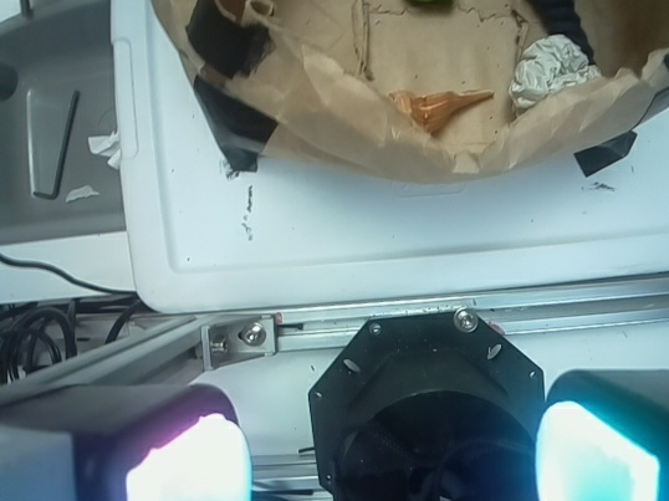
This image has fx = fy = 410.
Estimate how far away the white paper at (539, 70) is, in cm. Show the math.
True size ≈ 4.8 cm
Endpoints: (510, 84), (582, 52)
Apparent size = √((582 − 510)² + (84 − 52)²) = 79 px
Distance from the camera = focal length × true size ÷ apparent size = 410 × 4.8 ÷ 79 = 24.9 cm
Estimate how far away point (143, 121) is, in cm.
29.2
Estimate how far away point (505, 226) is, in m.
0.281
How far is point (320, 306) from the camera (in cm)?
28.9
